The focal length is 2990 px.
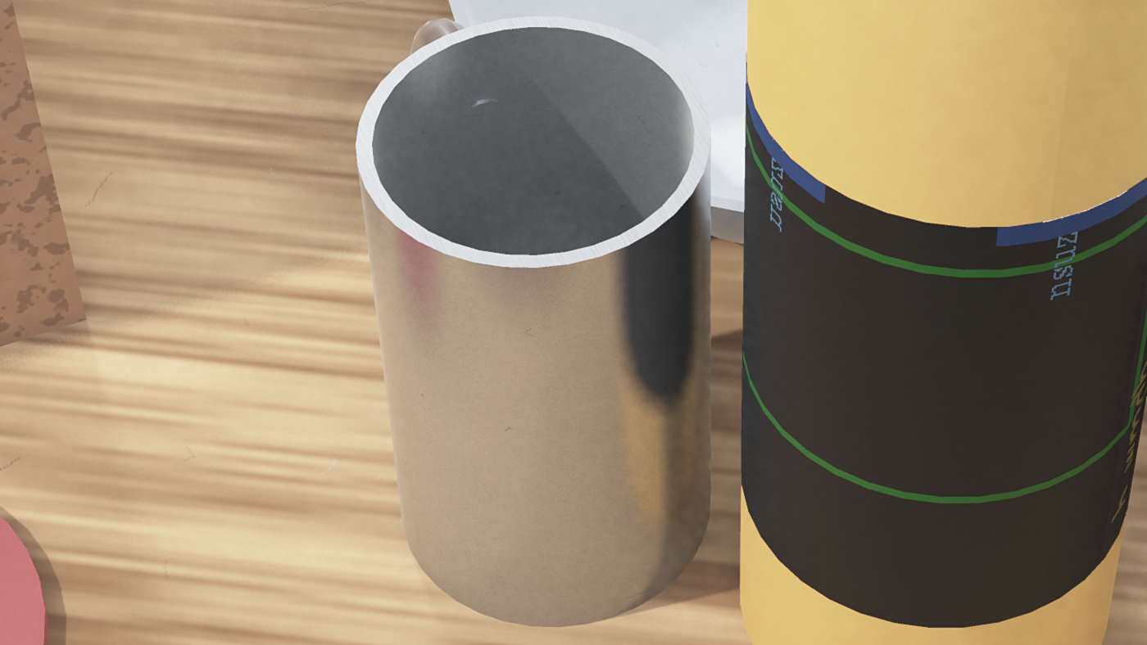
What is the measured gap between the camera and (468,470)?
0.582 metres

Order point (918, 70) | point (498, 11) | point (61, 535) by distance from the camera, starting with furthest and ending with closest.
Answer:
point (498, 11)
point (61, 535)
point (918, 70)

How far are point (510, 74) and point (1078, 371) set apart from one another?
13.4 cm

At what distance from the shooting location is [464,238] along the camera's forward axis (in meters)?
0.612

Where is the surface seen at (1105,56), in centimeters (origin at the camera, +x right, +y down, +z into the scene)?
(8.1, -4.1, 45.6)

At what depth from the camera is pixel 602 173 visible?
60.1 cm

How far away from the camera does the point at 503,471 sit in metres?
0.578

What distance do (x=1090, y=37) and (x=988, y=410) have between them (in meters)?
0.085

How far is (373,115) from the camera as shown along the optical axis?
1.837 ft

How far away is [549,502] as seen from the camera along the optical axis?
1.915 ft

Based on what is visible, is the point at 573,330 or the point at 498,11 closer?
the point at 573,330

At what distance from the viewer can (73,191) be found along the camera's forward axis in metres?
0.703

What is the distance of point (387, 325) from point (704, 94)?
16.4 centimetres

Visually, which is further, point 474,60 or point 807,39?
point 474,60

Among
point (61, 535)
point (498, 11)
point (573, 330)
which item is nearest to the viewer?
point (573, 330)

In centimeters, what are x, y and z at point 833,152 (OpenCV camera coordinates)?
(4.2, -2.7, 48.1)

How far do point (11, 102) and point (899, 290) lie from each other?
0.711 feet

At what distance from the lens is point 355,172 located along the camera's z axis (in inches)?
27.72

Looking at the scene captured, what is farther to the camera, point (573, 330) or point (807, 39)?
point (573, 330)

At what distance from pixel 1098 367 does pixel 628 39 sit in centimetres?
11.5

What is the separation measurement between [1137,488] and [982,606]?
89 millimetres

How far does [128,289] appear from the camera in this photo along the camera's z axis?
2.236 feet

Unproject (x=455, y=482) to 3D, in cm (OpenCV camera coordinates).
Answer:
(-2.3, 3.2, 58.8)
